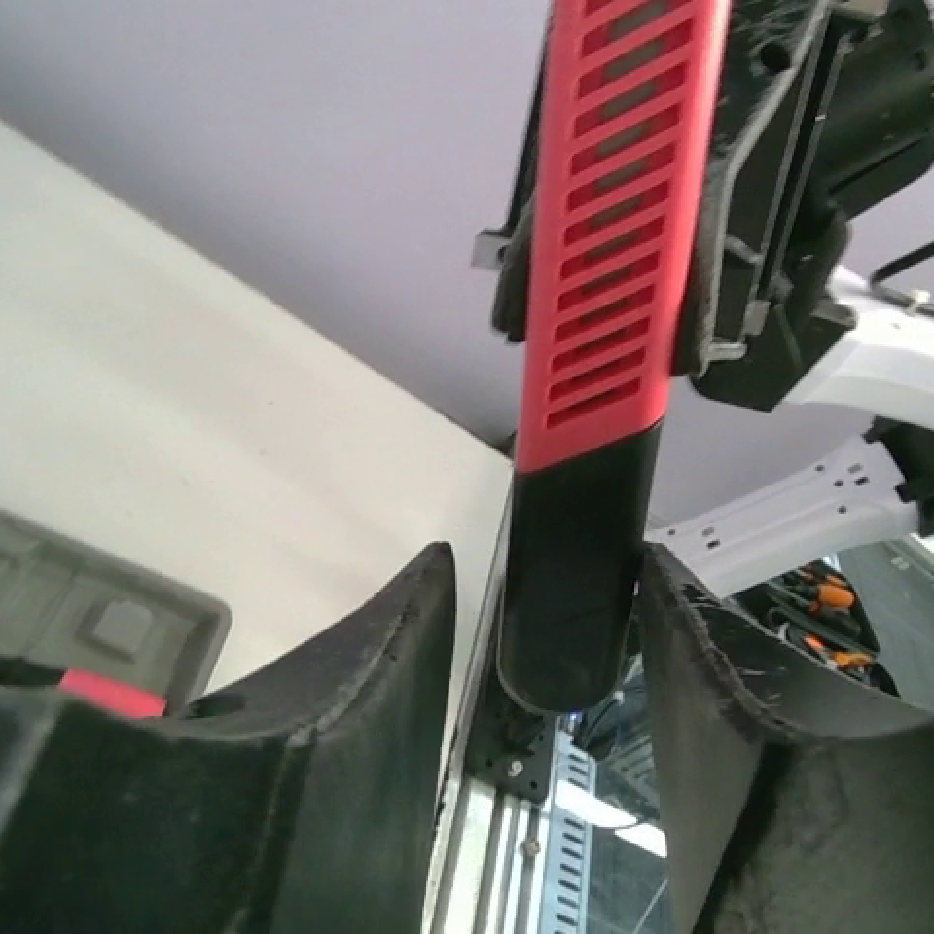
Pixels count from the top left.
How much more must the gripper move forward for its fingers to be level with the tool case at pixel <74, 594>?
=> It's 14.1 centimeters.
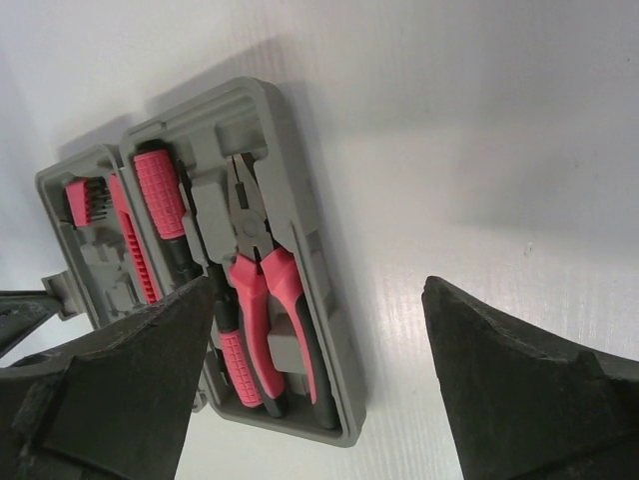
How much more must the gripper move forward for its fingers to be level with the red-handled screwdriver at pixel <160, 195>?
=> It's 8.7 centimeters.
